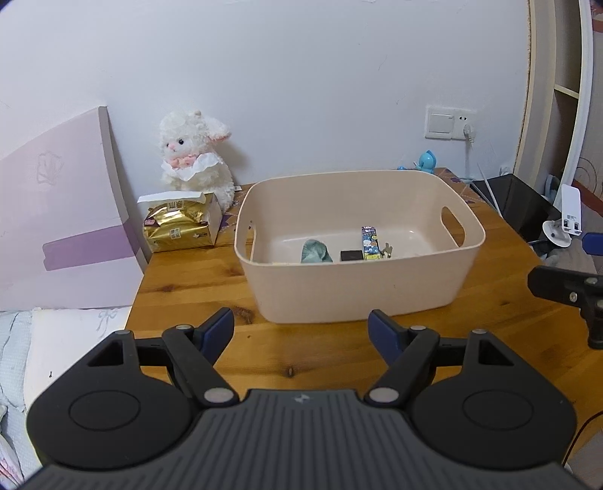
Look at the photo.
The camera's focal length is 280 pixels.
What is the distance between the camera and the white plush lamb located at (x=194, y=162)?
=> around 51 centimetres
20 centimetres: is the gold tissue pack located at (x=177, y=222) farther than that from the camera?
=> yes
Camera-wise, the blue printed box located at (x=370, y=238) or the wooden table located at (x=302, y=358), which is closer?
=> the wooden table
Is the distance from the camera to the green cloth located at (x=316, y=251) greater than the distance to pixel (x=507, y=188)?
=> no
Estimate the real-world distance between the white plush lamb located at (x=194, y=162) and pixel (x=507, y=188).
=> around 85 centimetres
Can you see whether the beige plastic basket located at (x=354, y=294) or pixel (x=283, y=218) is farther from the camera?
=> pixel (x=283, y=218)
